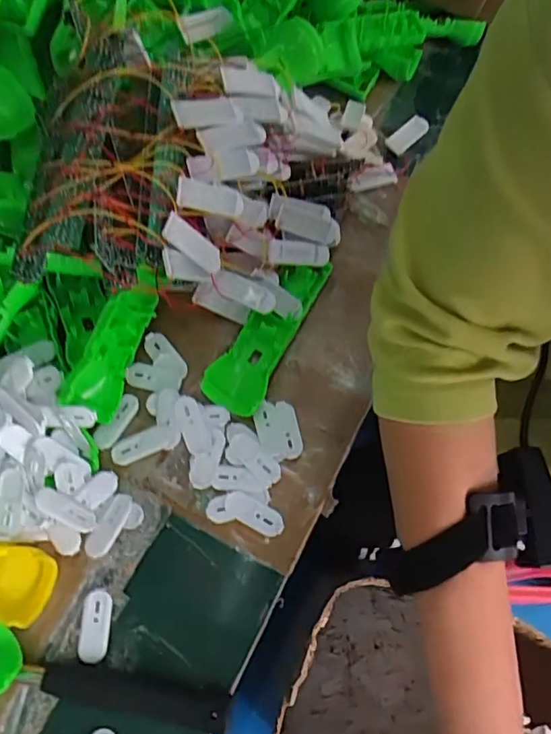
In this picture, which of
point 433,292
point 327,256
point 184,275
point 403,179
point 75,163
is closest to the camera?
point 433,292

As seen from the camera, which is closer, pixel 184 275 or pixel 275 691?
pixel 184 275

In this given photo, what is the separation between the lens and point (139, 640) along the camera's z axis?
1.279ft

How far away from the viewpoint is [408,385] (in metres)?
0.286

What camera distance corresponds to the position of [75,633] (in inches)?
15.21

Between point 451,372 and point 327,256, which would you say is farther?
point 327,256

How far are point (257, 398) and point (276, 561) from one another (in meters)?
0.129

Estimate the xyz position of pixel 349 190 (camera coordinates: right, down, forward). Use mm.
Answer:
(73, -174, 522)

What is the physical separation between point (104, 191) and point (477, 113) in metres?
0.257

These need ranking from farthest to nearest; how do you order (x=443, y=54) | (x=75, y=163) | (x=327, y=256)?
(x=443, y=54) → (x=327, y=256) → (x=75, y=163)

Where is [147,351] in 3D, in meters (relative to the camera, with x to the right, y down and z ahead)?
(-0.111, -0.014, 0.463)

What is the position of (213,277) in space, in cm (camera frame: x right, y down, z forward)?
(-5.0, -7.4, 43.5)

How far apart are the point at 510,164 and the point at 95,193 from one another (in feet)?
0.902

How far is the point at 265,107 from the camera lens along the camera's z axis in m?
0.450

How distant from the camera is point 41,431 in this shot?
0.396 meters

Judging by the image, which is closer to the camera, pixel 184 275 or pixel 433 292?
pixel 433 292

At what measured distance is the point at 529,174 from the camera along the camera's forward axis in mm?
209

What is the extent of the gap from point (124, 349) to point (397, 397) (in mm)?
240

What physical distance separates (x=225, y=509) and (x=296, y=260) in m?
0.222

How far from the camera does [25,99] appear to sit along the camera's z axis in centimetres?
44.7

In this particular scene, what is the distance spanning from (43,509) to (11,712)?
142mm

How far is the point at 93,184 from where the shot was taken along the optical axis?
0.382m

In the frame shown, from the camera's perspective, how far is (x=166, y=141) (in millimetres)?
404
